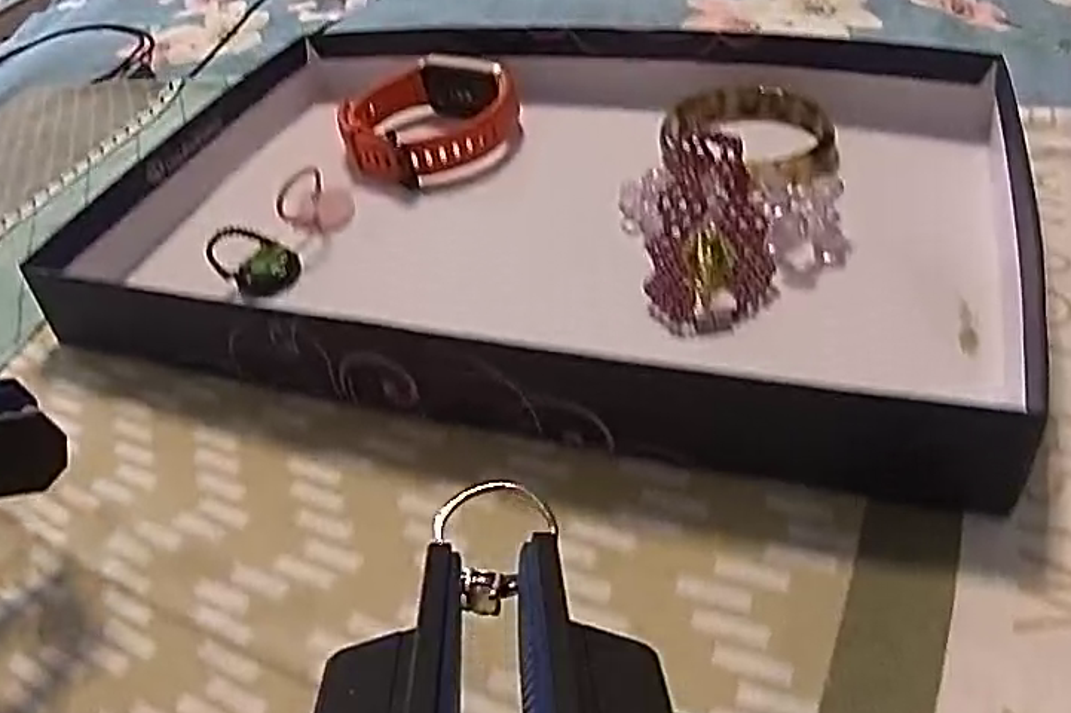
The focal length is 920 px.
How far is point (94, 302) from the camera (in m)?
0.265
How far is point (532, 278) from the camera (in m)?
0.269
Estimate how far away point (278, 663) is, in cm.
18.3
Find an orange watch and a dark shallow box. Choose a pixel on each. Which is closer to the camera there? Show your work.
Orange watch: at (456, 98), depth ≈ 35.1 cm
Dark shallow box: at (489, 300), depth ≈ 26.5 cm
Compare the depths: 26.5 < 35.1
Answer: dark shallow box
